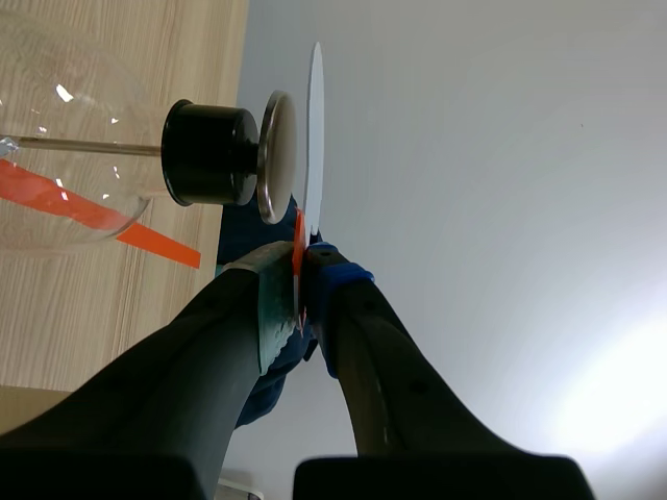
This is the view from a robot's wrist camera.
Please tell me the depth of the spot at 466,221 as seen from the camera. Give it in m. A rough figure will do. Leave out the unit. 1.09
the depth at the spot at 343,191 in m? A rough figure will do. Leave out the unit. 1.08
Which one's further back, the spot at 25,369 or the spot at 272,484? spot at 272,484
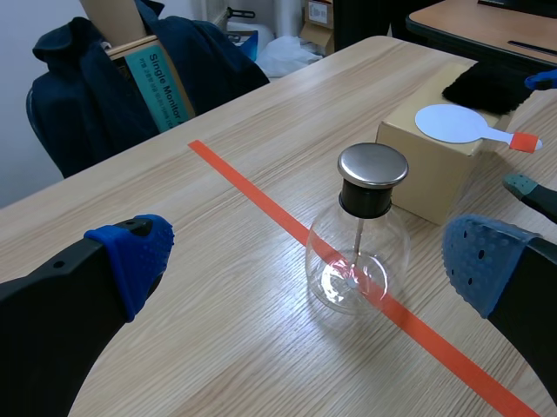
Please tell me the depth of the spot at 211,227 as seen from the camera. Give it in m. A rough figure will do. Leave out the unit. 0.42
the depth at the spot at 14,307 in m? A rough figure will do. Leave out the unit. 0.06
Which one's further back, the spot at 427,62 or the spot at 150,163? spot at 427,62
